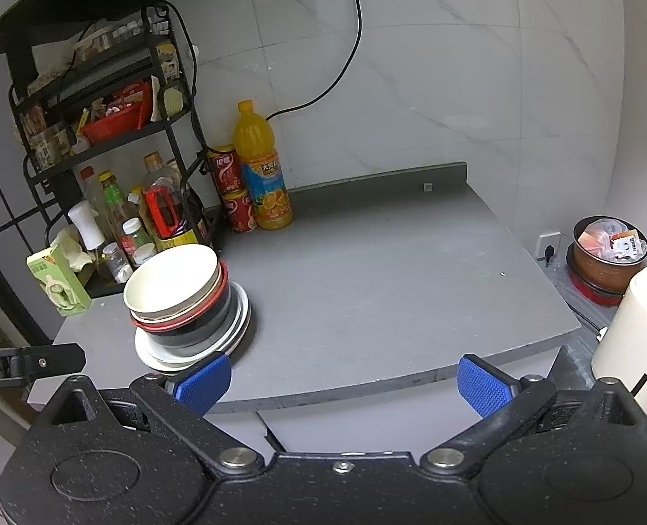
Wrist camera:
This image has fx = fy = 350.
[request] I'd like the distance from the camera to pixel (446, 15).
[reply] 53.9 centimetres
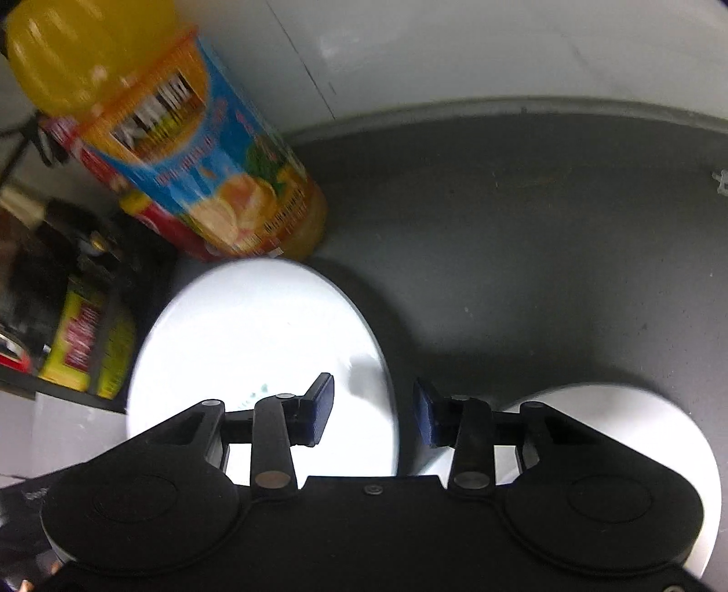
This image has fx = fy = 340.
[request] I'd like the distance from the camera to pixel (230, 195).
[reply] 15.1 centimetres
